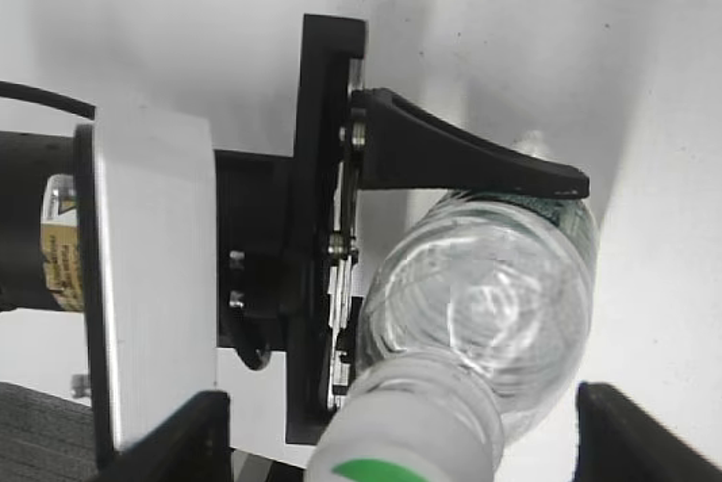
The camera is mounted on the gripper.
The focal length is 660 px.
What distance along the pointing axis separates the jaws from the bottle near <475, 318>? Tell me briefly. 40 millimetres ahead.
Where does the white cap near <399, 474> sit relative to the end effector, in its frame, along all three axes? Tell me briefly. The fingertips need to go 1 millimetre to the left, 1 millimetre down and 8 millimetres back.
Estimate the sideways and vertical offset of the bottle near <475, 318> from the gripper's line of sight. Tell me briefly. Move the gripper 18 millimetres to the right and 4 millimetres up.
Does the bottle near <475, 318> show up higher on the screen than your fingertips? Yes.
